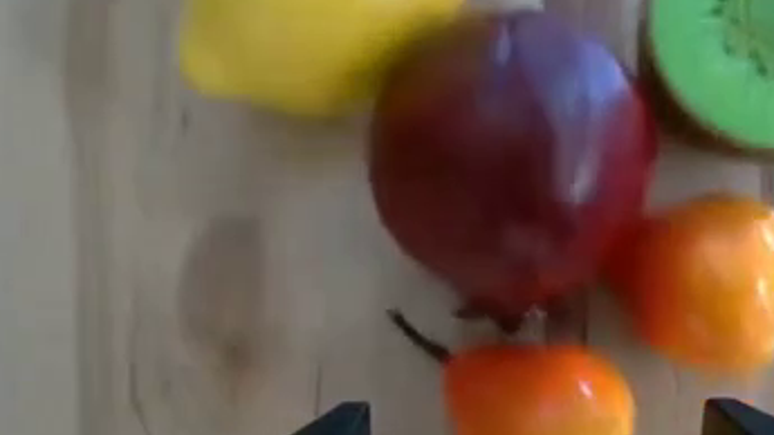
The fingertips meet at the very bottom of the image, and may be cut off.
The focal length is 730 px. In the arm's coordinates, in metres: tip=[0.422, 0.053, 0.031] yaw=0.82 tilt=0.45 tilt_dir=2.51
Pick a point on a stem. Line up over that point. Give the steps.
Stem: at (434, 348)
Spot straight below the gripper: (549, 420)
Gap right in the picture ≈ -0.022 m
Gap up in the picture ≈ 0.012 m
Picture right, in the arm's axes = (cos(yaw), sin(yaw)) = (cos(0.82), sin(0.82)) = (0.682, 0.731)
Picture up, in the arm's axes = (-sin(yaw), cos(yaw)) = (-0.731, 0.682)
Move = gap right × picture right + gap up × picture up = -0.022 × (0.682, 0.731) + 0.012 × (-0.731, 0.682) = (-0.024, -0.008) m
New position = tip + move = (0.422, 0.053) + (-0.024, -0.008) = (0.398, 0.045) m
Distance to move = √((-0.024)² + (-0.008)²) = 0.025 m
Already lined up (within 0.02 m)? 0.025 ≥ 0.02, so no
